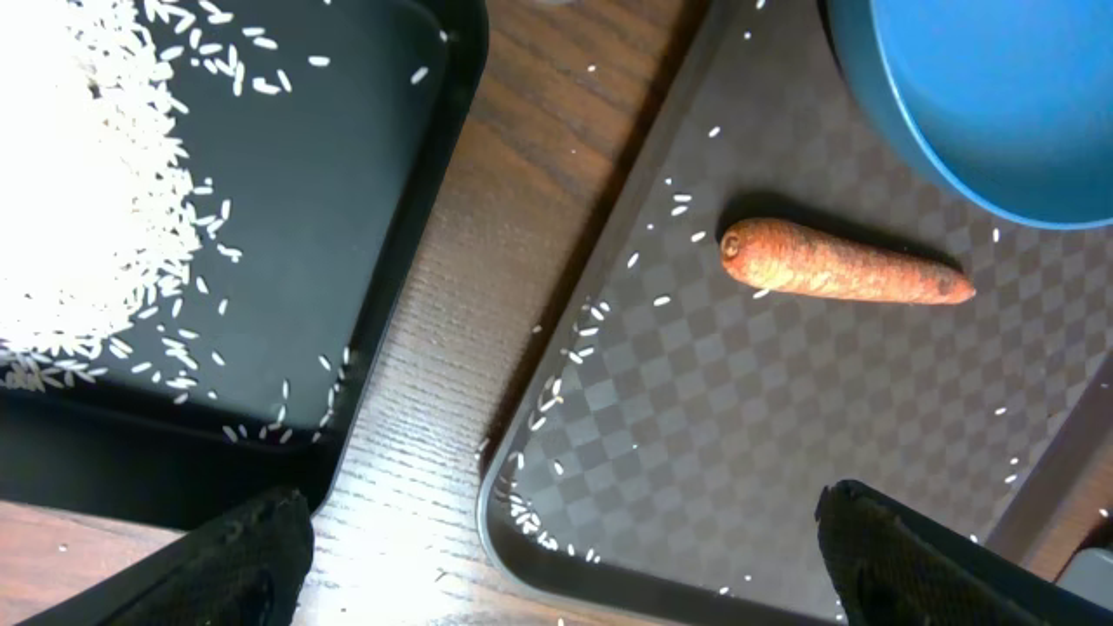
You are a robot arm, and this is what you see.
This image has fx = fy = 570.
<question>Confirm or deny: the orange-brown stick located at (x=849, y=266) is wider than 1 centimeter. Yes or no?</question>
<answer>Yes</answer>
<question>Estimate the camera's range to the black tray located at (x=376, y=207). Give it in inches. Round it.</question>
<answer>Maybe 8 inches.</answer>
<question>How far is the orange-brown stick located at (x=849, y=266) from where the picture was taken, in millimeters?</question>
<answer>I'd estimate 214 millimeters.</answer>
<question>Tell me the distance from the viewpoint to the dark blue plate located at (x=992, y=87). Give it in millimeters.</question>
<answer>229 millimeters from the camera.</answer>
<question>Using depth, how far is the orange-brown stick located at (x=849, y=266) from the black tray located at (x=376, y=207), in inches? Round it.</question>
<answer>roughly 7 inches</answer>
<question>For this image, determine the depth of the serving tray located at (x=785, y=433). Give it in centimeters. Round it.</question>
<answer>Depth: 26 centimeters.</answer>
